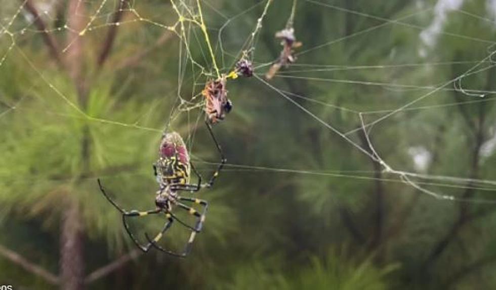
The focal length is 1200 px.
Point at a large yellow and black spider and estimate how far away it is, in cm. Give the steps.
Position in the image: (170, 189)
Endpoints: (146, 251), (207, 122)
Apparent size = √((207 − 146)² + (251 − 122)²) = 143 px
Actual size ≈ 4.4 cm
Depth = focal length × actual size ÷ apparent size = 1200 × 4.4 ÷ 143 = 36.9 cm
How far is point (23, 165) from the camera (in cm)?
56.2
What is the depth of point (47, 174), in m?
0.562
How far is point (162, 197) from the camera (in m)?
0.381
